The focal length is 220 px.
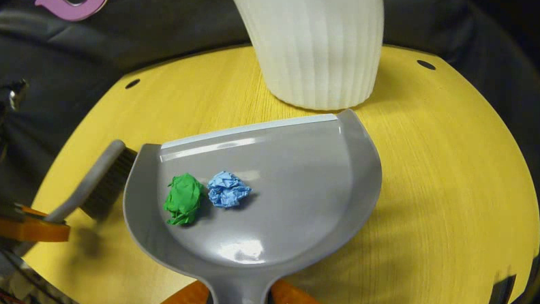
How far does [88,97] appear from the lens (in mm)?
588

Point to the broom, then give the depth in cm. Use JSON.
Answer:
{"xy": [97, 183], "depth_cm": 25.3}

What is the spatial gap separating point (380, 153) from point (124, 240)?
14.38 inches

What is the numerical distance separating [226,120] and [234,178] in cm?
19.0

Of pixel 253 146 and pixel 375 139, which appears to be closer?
pixel 253 146

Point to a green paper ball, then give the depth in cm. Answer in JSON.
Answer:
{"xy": [183, 199], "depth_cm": 16.9}

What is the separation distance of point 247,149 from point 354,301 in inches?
7.73

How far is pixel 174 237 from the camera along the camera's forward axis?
15.7cm

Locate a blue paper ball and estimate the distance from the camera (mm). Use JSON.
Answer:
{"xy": [228, 189], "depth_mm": 178}

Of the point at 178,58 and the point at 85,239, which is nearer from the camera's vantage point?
the point at 85,239

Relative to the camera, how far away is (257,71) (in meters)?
0.46

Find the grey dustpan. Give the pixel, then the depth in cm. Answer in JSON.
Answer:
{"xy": [279, 196], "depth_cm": 17.6}

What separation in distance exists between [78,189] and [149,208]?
164mm

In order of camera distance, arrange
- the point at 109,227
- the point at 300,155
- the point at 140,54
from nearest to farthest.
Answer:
1. the point at 300,155
2. the point at 109,227
3. the point at 140,54

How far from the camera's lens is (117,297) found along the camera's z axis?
15.8cm

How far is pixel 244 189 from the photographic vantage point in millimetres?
178

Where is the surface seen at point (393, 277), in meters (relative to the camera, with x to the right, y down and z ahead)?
(0.130, 0.129, 0.156)

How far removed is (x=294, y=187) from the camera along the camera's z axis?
0.18 metres

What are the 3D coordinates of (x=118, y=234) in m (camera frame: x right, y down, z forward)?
(-0.206, 0.120, 0.225)

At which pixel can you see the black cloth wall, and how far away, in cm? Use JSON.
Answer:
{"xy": [96, 53], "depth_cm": 48.7}

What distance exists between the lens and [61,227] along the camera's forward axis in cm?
16.1

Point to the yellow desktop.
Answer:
(450, 210)

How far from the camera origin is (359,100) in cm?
31.4
